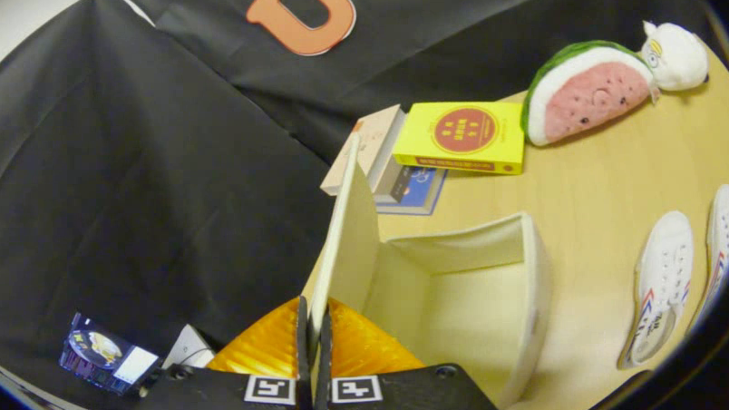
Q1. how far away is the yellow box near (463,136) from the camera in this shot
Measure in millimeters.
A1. 560mm

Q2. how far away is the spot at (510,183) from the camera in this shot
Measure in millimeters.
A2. 516mm

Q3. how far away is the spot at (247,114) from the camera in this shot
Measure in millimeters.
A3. 977mm

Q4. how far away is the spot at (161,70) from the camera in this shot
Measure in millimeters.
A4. 750mm

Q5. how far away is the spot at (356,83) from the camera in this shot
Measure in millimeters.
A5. 846mm

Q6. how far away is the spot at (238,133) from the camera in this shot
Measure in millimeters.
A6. 961mm

